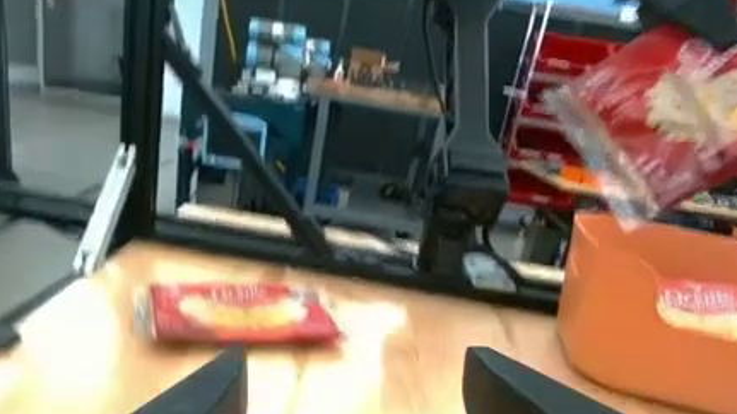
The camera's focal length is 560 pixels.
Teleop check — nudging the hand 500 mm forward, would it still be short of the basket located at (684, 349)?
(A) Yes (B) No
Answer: B
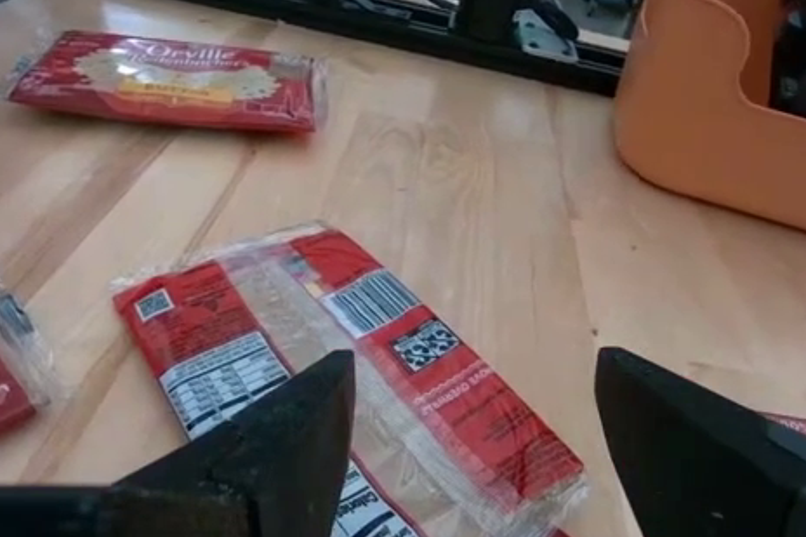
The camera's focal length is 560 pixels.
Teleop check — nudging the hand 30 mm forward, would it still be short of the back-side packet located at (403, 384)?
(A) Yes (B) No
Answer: A
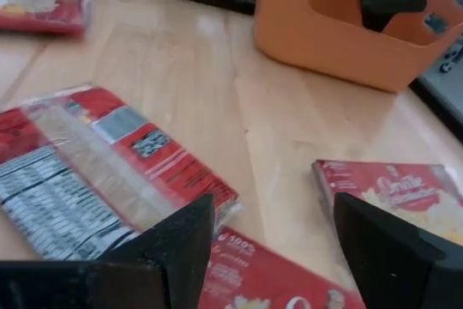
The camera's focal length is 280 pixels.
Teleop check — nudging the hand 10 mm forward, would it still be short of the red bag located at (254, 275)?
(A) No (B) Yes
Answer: B
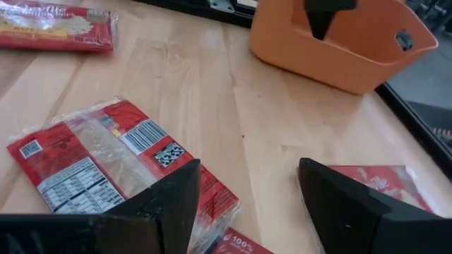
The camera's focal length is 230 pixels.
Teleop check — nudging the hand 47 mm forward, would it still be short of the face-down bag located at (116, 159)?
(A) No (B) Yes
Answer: B
